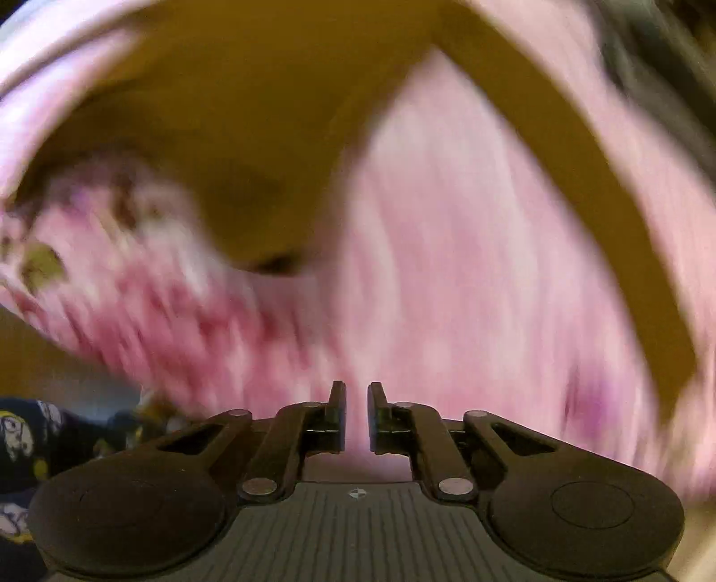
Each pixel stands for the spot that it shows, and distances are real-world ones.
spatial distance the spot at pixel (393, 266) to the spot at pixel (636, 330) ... 221 millimetres
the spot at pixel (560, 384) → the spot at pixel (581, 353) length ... 32 millimetres
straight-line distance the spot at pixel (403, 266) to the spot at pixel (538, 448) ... 160 millimetres
